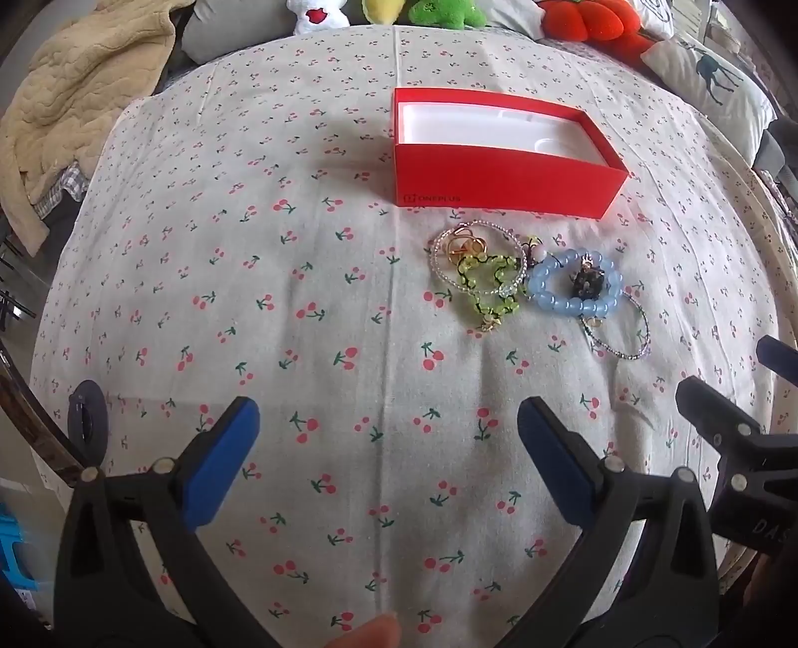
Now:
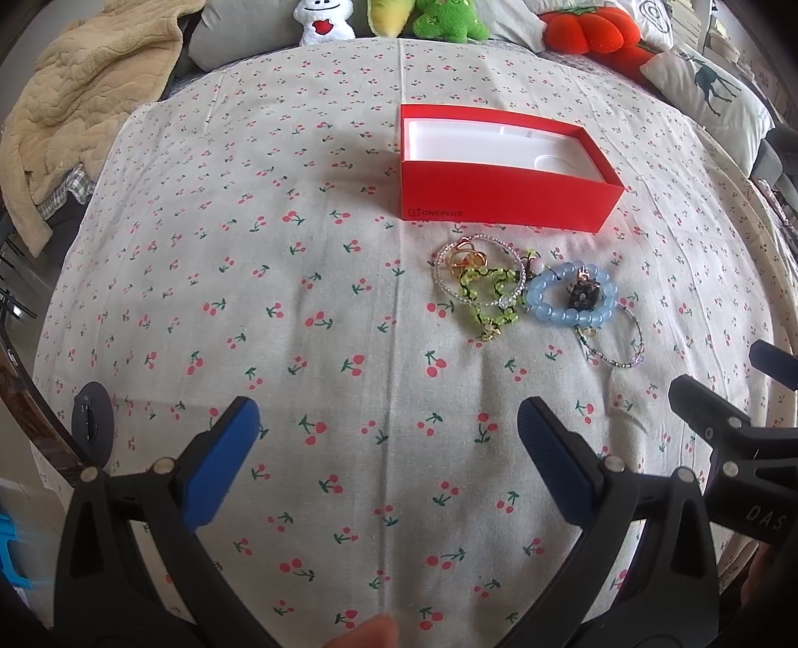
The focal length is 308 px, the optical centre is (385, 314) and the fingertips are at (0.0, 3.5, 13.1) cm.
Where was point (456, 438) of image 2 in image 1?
[455, 435]
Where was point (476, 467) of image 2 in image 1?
[476, 465]
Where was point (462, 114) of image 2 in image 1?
[459, 98]
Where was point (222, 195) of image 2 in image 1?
[213, 186]
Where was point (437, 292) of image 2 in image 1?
[434, 281]
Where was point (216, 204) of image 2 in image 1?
[207, 195]
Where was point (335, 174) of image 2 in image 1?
[328, 161]
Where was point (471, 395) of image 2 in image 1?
[471, 389]
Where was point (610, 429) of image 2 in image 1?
[616, 424]
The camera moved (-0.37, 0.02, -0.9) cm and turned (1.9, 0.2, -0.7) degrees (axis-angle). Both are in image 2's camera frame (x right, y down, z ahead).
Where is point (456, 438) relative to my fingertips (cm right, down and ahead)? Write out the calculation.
In image 1: (455, 435)
Lens distortion: too large to triangulate
Estimated depth ≈ 14.9 cm
Right of the camera ≈ 3.7 cm
Down from the camera ≈ 6.5 cm
From the fingertips = (right, down, depth) − fingertips = (3.7, 6.5, 14.9) − (0.0, 3.5, 13.1) = (3.7, 3.0, 1.8) cm
Would closing now pinch that exact spot? no
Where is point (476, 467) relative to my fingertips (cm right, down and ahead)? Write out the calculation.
In image 1: (476, 465)
Lens distortion: too large to triangulate
Estimated depth ≈ 13.9 cm
Right of the camera ≈ 4.6 cm
Down from the camera ≈ 7.9 cm
From the fingertips = (right, down, depth) − fingertips = (4.6, 7.9, 13.9) − (0.0, 3.5, 13.1) = (4.6, 4.4, 0.8) cm
Would closing now pinch that exact spot? no
